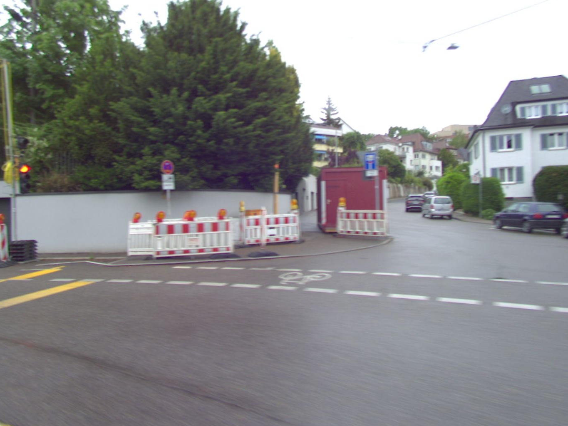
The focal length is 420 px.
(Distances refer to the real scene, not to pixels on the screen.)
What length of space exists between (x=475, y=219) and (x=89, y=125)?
2651 cm

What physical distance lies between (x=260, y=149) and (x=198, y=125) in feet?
9.43

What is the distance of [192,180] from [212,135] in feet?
5.97

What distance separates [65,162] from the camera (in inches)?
570

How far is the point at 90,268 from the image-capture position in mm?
10771

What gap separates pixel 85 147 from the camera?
1400 cm

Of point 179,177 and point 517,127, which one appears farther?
point 517,127

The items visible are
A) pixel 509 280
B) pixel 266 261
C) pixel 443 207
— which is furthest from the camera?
pixel 443 207

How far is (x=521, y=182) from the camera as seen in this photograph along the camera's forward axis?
37773 mm

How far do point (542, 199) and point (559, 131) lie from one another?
22.8ft

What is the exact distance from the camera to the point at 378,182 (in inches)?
767

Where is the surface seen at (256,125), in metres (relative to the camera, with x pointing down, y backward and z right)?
(-2.83, -13.69, -0.93)

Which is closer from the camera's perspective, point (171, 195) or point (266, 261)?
point (266, 261)

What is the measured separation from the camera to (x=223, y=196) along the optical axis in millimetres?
14853

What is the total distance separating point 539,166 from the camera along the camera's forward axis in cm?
3825

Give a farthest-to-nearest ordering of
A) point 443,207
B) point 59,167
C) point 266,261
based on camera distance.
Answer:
point 443,207
point 59,167
point 266,261

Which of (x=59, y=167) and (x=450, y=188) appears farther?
(x=450, y=188)

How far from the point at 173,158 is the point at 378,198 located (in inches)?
400

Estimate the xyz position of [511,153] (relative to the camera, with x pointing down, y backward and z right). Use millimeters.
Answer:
(-5130, -38015, 20019)

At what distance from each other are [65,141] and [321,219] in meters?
12.0

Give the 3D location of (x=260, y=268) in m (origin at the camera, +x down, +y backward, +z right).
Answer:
(1.27, -9.79, -0.57)

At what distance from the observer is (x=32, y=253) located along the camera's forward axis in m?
12.3

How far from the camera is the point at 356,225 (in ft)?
63.8
